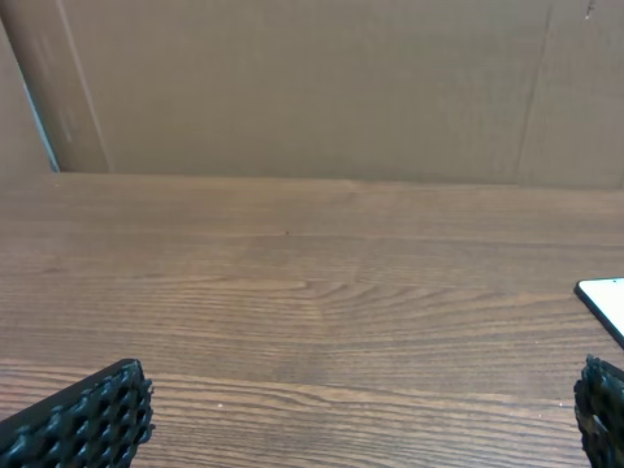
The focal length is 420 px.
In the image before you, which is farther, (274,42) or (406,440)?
(274,42)

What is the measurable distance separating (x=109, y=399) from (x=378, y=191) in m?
0.53

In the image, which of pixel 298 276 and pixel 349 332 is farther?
pixel 298 276

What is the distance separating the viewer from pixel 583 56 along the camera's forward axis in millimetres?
487

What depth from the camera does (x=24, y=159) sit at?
2.310ft

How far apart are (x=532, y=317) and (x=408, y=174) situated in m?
0.31

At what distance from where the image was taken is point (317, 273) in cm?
42.5

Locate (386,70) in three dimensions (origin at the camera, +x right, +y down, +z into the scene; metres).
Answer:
(0.099, -0.214, 0.546)

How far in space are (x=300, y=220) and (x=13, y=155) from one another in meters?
0.48

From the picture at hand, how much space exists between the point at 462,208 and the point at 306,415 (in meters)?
0.35

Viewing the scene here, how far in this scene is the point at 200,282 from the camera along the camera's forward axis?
426 mm

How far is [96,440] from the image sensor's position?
80mm

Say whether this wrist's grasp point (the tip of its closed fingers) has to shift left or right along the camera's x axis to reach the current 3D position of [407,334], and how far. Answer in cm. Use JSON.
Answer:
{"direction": "right", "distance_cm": 7.0}

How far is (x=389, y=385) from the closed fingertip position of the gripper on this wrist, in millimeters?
223

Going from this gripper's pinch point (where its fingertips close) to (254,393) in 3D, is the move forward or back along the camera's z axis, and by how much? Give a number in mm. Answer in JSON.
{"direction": "forward", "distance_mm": 209}

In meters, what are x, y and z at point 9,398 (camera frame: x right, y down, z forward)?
(-0.214, 0.117, 0.320)

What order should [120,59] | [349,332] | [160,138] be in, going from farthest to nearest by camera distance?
1. [160,138]
2. [120,59]
3. [349,332]

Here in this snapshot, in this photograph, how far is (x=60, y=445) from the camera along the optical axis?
0.07 m

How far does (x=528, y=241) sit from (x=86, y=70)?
64.8cm

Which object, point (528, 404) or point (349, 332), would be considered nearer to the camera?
point (528, 404)

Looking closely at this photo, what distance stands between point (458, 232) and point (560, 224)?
12.9 cm

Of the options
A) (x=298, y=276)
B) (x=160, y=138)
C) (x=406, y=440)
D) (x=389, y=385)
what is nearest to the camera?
(x=406, y=440)

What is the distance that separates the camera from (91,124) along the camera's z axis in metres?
0.69

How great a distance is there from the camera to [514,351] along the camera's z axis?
1.035 feet

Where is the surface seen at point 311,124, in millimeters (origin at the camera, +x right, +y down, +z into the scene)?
(0, -156, 606)

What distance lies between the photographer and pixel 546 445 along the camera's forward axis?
248mm

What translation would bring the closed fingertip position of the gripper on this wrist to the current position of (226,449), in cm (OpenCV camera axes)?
(-6.1, 10.1, 17.4)
